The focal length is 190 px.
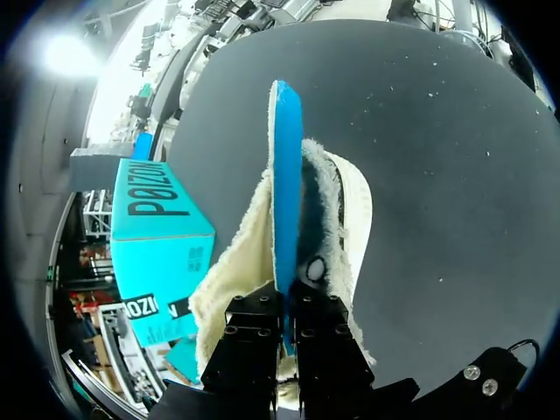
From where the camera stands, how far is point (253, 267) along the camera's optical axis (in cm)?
12.1

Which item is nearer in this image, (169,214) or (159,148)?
(169,214)

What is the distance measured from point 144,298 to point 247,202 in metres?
0.218

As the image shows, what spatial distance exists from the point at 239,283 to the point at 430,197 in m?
0.146

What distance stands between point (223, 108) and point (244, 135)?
103mm

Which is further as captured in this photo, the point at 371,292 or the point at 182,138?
the point at 182,138

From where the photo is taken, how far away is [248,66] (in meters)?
0.232

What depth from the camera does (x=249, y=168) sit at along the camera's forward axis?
0.702 feet

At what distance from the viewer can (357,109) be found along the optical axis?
0.132 m

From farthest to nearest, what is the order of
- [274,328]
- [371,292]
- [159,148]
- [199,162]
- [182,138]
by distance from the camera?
[159,148] > [182,138] > [199,162] > [371,292] > [274,328]

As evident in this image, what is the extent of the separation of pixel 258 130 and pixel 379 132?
14.1 centimetres

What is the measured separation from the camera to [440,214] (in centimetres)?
9.6

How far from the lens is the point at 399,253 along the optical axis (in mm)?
115

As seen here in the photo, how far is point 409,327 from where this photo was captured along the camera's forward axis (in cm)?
10.2

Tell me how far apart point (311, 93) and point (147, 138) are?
126.1 centimetres

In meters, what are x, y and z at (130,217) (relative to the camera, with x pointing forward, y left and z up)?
(0.184, 0.209, -0.002)

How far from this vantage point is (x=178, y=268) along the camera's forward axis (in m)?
0.229

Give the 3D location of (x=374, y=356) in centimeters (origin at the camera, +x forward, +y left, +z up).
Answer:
(11.7, -8.0, -12.7)

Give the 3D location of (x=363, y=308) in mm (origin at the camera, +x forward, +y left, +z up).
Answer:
(129, -64, -76)

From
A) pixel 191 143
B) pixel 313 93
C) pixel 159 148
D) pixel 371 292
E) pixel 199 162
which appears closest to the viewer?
pixel 371 292

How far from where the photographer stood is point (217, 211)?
25.8 cm

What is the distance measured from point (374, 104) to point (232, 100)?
22.7 centimetres

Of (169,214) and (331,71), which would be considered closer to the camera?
(331,71)
